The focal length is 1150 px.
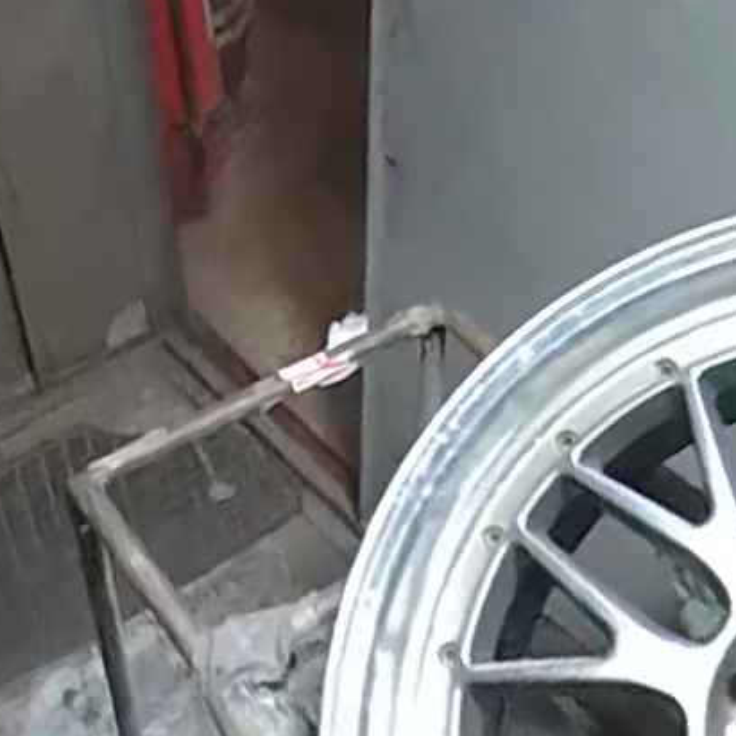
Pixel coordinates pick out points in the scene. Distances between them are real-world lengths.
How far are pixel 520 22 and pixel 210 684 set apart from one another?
638 mm

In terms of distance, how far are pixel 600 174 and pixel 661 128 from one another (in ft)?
0.283

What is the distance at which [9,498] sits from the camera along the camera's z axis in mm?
1583

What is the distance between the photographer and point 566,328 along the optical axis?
61.1 centimetres

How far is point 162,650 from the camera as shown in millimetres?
1521

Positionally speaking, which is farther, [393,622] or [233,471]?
[233,471]

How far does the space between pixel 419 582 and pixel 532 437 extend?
10.0cm

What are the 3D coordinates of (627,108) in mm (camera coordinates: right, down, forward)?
(236, -236, 1035)

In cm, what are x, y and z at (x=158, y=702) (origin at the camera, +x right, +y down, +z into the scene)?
(-26.3, 41.9, 145.1)

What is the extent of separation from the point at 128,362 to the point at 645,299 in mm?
1297

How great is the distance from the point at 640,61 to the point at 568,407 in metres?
0.476

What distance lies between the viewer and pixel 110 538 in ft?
2.434

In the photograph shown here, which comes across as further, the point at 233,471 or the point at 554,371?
the point at 233,471

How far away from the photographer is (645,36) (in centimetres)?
96.8

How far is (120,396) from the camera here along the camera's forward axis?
1.765m

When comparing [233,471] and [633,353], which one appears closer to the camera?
[633,353]

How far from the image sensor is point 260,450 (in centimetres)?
163.7

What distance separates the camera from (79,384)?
5.766 feet

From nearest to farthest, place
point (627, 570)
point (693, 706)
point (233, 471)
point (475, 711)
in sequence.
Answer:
point (693, 706) < point (475, 711) < point (627, 570) < point (233, 471)

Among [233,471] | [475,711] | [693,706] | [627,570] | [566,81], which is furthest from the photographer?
[233,471]

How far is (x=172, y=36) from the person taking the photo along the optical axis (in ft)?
5.590

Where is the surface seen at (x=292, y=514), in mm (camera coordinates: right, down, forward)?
(-106, 206, 1622)

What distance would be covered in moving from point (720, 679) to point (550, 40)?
640 millimetres
